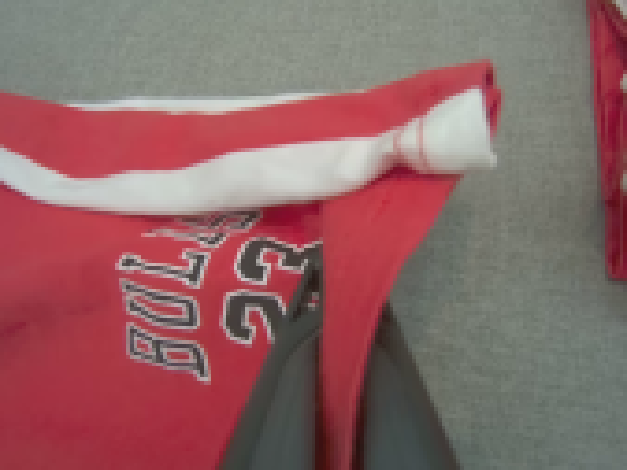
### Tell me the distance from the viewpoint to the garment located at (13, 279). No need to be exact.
6 inches

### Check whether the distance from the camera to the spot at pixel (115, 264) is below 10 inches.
yes

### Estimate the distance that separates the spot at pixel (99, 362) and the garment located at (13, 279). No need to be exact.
2 inches

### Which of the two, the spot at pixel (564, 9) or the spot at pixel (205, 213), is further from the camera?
the spot at pixel (564, 9)

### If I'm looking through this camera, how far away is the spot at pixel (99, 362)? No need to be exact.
6 inches

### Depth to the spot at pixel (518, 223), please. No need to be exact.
6 inches

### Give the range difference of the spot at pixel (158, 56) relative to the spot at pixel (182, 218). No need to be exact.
2 inches

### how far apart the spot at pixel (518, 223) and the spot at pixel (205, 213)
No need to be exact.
4 inches

